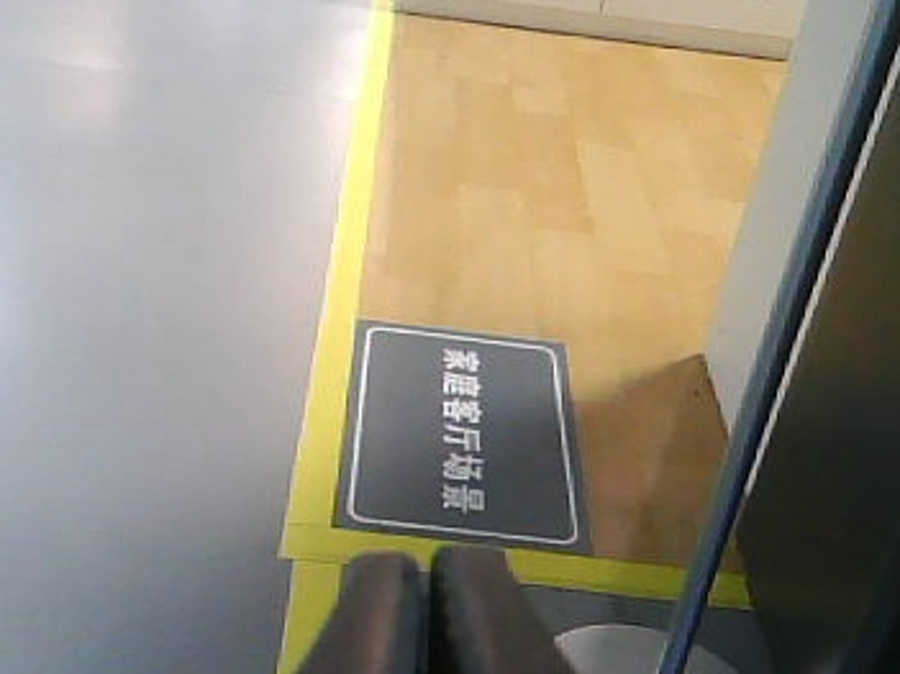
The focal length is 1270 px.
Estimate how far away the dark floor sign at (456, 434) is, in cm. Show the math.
True size: about 29.3 cm
Opposite edges: (349, 423), (576, 448)
Apparent size = sqrt((576 - 349)^2 + (448 - 423)^2) = 228 px
Depth = focal length * true size / apparent size = 1270 * 29.3 / 228 = 163.2 cm
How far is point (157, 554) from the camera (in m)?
1.41
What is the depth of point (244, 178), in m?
2.15
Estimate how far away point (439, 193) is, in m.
2.18
